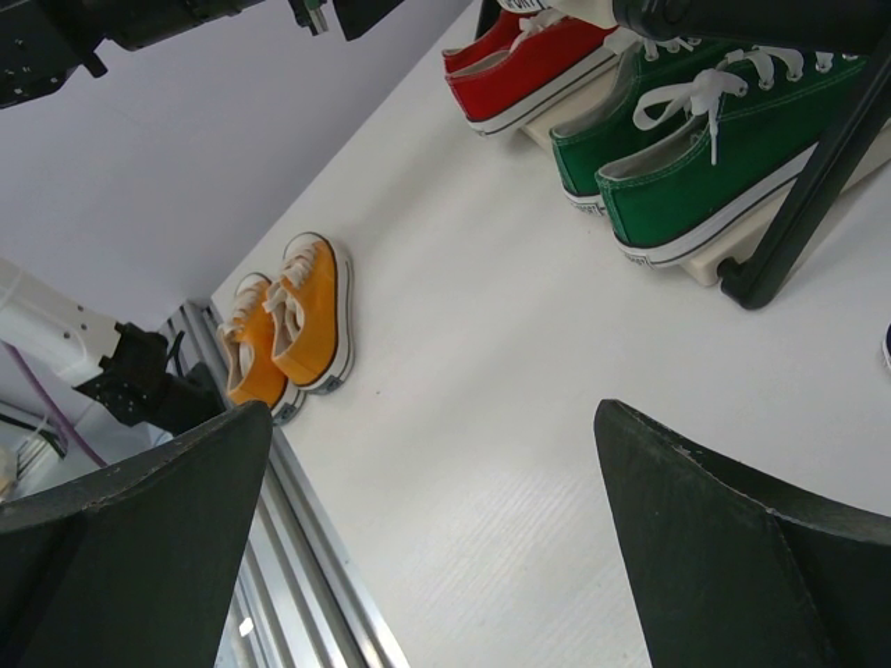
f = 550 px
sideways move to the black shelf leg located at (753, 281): right by 19.6 cm
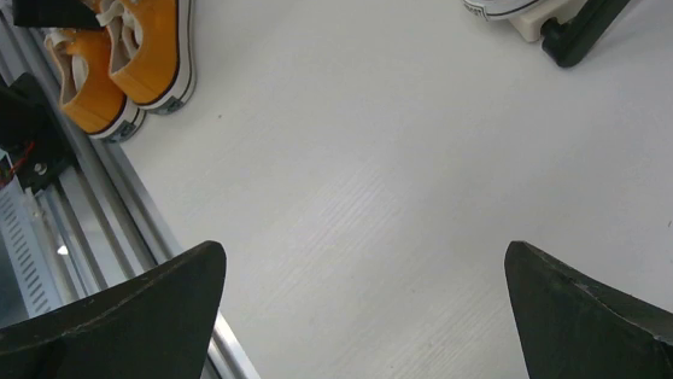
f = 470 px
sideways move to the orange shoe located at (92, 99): left by 27.6 cm
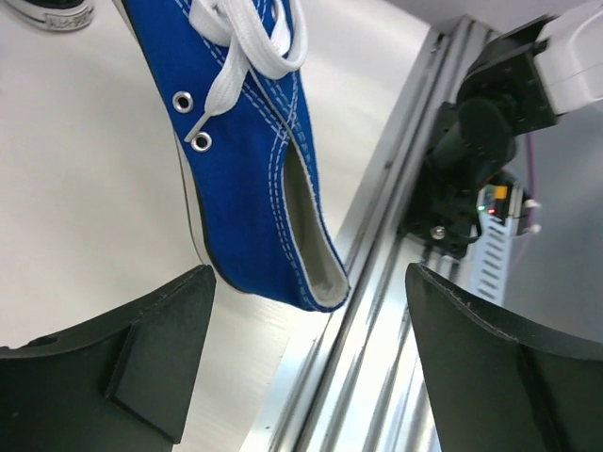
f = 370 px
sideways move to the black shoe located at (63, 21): left by 23.2 cm
